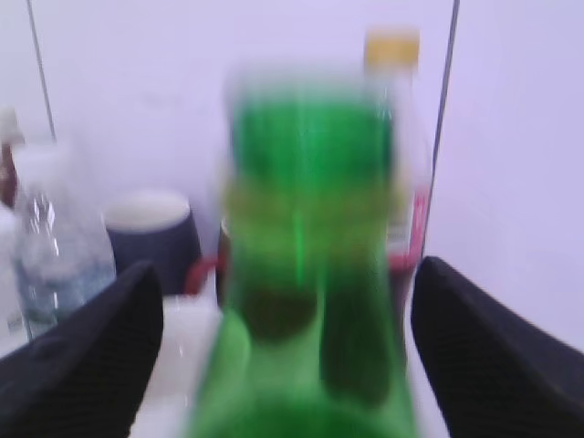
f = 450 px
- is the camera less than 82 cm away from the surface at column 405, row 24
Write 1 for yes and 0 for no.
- 1
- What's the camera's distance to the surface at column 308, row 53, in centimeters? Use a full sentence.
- The range from the camera to the surface at column 308, row 53 is 41.9 cm.
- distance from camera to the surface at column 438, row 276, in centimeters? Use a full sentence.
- The range from the camera to the surface at column 438, row 276 is 10.6 cm.
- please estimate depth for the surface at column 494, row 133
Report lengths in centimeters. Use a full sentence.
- The estimated depth of the surface at column 494, row 133 from the camera is 39.1 cm.
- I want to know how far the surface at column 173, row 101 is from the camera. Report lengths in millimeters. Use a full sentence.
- The surface at column 173, row 101 sits 486 mm from the camera.
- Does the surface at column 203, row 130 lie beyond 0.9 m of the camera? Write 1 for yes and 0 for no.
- 0
